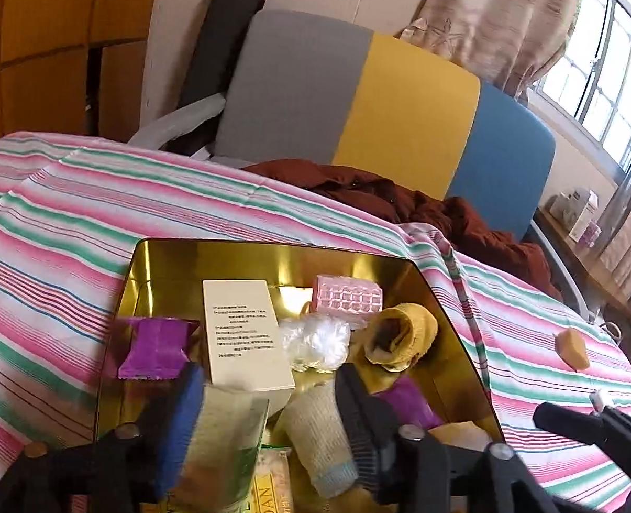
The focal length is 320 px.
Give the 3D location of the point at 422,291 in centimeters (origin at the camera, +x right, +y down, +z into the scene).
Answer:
(11.0, 3.3, 31.4)

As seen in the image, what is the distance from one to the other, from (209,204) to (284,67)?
69.3 centimetres

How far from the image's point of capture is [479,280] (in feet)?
1.576

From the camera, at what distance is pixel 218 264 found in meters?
0.284

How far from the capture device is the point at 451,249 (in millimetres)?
487

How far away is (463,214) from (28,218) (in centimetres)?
91.8

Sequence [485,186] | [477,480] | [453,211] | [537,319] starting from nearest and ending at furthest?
[477,480]
[537,319]
[453,211]
[485,186]

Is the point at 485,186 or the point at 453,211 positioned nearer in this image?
the point at 453,211

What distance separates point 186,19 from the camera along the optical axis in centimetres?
97.5

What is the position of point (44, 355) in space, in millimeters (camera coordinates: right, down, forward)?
(-212, 75, 180)

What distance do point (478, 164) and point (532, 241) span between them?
0.348 meters

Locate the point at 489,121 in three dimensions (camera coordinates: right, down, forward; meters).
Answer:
(0.581, -0.444, 0.883)

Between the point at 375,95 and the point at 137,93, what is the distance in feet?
3.245

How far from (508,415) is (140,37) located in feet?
5.111

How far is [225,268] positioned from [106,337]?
0.124 m

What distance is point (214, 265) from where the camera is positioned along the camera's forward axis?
28.3cm

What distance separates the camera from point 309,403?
189 mm

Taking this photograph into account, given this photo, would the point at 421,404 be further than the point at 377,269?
No

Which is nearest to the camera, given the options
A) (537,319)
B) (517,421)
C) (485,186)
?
(517,421)

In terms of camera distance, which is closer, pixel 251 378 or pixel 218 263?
pixel 251 378

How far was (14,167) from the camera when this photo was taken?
349 millimetres

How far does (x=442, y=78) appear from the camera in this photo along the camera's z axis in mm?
851

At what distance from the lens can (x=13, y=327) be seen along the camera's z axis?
0.181m
